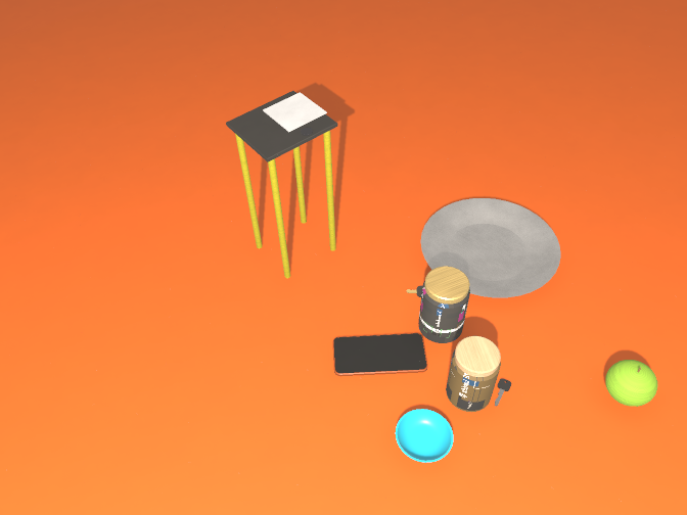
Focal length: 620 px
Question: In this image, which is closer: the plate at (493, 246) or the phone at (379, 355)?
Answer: the phone

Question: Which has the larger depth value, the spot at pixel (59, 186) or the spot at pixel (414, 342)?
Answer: the spot at pixel (59, 186)

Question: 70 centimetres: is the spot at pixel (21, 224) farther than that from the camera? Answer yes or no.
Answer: yes

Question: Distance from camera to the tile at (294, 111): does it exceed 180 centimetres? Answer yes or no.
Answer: no

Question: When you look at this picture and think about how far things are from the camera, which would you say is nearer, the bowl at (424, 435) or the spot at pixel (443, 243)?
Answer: the bowl at (424, 435)

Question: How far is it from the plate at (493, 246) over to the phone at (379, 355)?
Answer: 34 centimetres

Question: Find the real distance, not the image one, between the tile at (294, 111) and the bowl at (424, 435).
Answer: 57 centimetres

